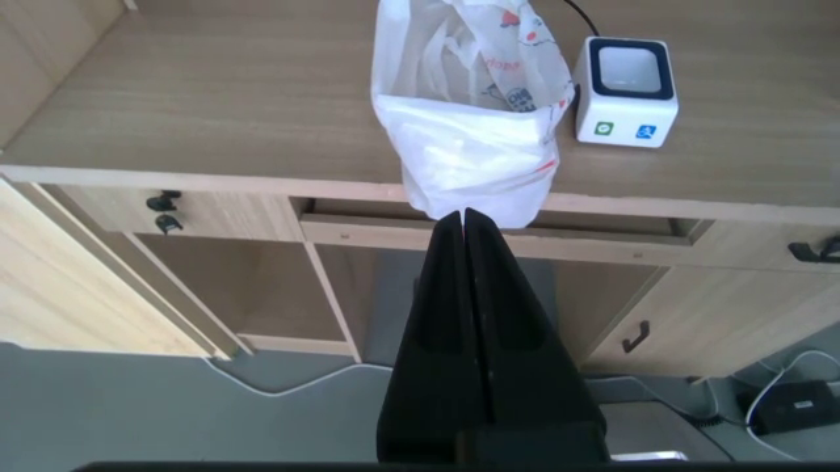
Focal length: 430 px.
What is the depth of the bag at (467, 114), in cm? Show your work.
True span ≈ 16.4 cm
Edge pixels: (376, 114), (563, 114)
Span in the image = 563 - 376 = 187 px
Depth = focal length * true span / span in the image = 430 * 16.4 / 187 = 37.7 cm
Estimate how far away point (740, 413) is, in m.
0.951
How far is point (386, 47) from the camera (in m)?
0.455
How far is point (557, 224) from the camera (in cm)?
52.4
